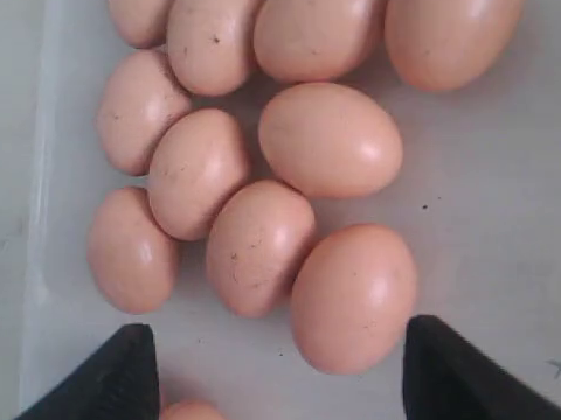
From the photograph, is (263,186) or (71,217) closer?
(263,186)

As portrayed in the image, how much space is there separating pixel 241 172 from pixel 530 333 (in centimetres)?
12.4

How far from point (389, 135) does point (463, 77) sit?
0.030 m

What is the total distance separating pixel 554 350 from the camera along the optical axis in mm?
205

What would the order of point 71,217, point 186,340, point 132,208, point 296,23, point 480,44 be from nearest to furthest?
1. point 480,44
2. point 296,23
3. point 132,208
4. point 186,340
5. point 71,217

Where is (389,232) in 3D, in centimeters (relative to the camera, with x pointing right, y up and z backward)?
(3.7, -0.8, -19.6)

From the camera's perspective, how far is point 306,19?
203mm

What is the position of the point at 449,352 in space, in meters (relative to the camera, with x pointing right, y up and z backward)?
(0.029, -0.024, -0.099)

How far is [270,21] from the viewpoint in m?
0.211

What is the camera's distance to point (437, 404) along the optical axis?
0.101 meters

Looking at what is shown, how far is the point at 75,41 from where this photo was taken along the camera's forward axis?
1.066 feet

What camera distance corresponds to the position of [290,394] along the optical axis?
10.08 inches

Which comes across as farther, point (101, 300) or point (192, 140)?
point (101, 300)

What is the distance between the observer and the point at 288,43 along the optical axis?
0.688ft

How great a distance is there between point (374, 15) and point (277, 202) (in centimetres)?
7.4

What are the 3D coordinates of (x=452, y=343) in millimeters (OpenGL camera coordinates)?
(30, -24, -103)

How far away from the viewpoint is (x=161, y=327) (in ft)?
0.956

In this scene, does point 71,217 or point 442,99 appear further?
point 71,217

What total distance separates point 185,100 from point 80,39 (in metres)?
0.107

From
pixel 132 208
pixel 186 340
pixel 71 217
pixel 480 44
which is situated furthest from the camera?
pixel 71 217

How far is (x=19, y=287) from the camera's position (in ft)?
1.131

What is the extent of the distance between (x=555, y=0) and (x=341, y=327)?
0.138 m

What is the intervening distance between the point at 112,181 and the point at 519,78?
20.4cm
